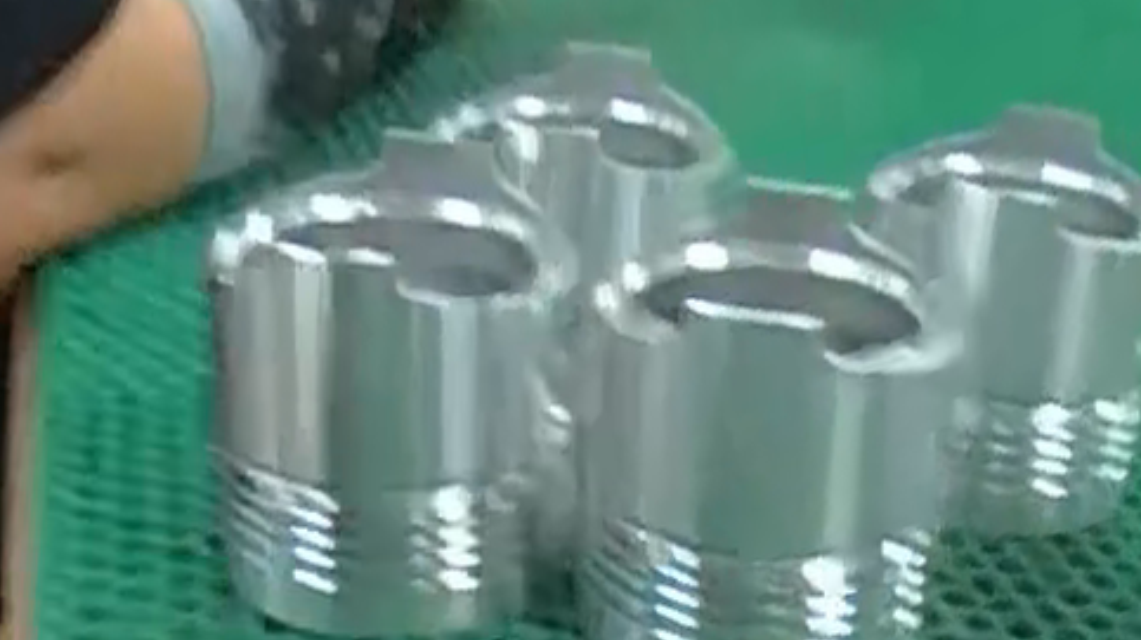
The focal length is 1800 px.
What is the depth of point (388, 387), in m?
0.411
